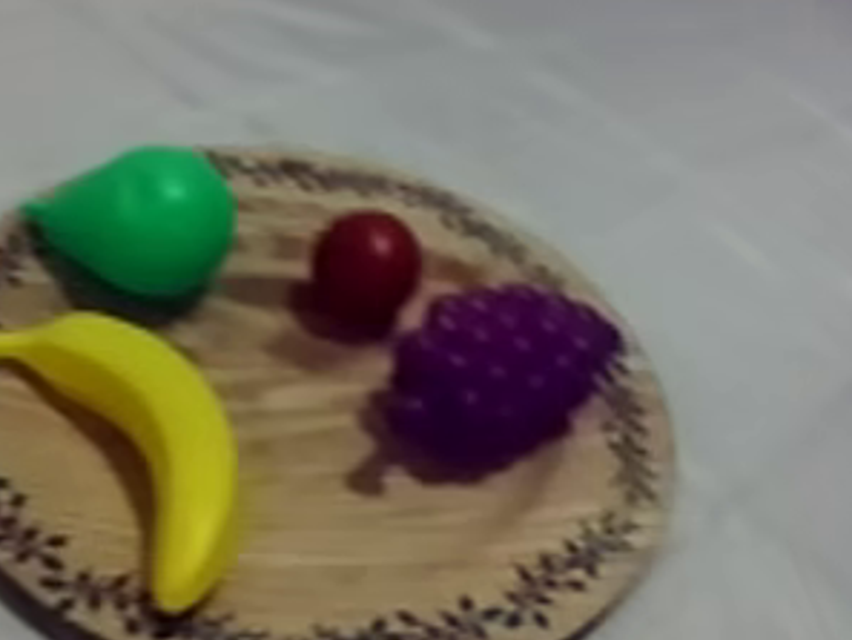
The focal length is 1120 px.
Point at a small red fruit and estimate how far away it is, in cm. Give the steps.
Pixel: (368, 256)
Edges: (365, 213), (365, 331)
Size in the image = 331 - 213 = 118 px
Actual size ≈ 5.2 cm
Depth = focal length · actual size / size in the image = 1120 · 5.2 / 118 = 49.4 cm
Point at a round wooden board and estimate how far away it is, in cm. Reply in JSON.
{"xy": [460, 572], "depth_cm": 40.5}
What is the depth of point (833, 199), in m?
0.681
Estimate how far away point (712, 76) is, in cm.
78.5
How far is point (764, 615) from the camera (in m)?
0.421
